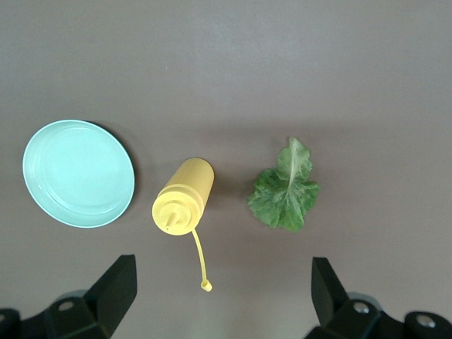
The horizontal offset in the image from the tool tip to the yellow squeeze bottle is 3 inches left.
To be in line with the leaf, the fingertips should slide 3 inches right.
